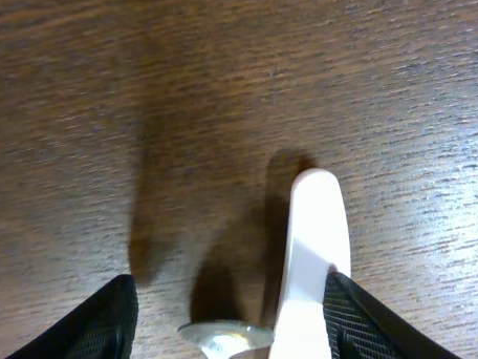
**For pointing straight at the spoon, is the needed shift up or down in the camera frame?**
Down.

